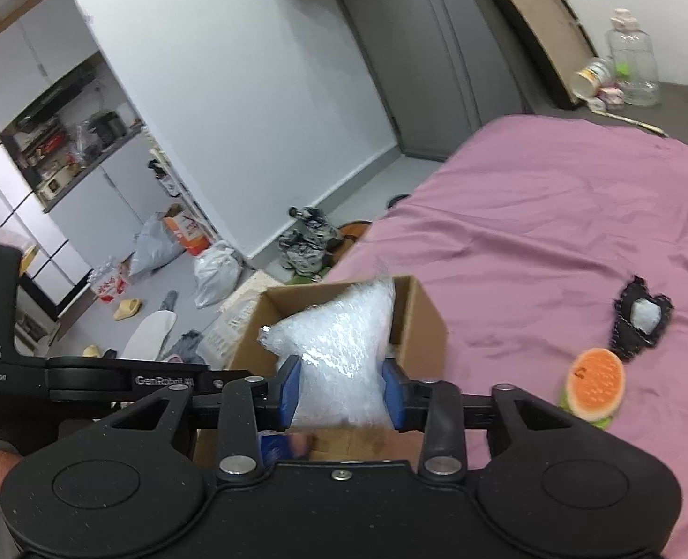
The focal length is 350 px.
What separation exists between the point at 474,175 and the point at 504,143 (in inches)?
4.04

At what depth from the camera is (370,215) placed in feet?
4.518

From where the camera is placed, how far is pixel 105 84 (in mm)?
1863

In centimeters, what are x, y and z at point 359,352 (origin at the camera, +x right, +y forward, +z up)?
(0.6, 13.6, -2.9)

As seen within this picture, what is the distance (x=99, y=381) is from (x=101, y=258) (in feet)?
8.023

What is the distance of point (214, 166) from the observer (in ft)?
3.889

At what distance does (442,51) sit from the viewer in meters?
1.052

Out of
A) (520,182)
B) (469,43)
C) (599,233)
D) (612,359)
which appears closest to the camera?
(612,359)

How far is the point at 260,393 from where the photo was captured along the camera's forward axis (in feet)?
0.316

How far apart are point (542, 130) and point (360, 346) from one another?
536 mm

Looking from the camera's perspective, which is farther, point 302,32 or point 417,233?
point 302,32

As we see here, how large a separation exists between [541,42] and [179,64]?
1.115m

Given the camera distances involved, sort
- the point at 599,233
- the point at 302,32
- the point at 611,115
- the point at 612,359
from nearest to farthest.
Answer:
the point at 612,359 < the point at 599,233 < the point at 611,115 < the point at 302,32

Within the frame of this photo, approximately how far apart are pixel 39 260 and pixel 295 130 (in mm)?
2385

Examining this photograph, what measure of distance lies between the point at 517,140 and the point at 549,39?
1.260 ft

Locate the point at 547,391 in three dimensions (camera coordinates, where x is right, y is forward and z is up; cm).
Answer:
(15.9, 23.0, -8.7)

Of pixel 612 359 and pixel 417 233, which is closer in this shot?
pixel 612 359

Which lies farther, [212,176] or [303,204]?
[303,204]

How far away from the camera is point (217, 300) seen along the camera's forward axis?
134.8 cm

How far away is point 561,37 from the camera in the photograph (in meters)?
0.579

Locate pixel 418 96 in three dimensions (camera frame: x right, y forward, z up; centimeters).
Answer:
(31.7, 131.5, 77.4)

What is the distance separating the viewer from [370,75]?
1.397m

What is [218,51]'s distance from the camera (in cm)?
101.5
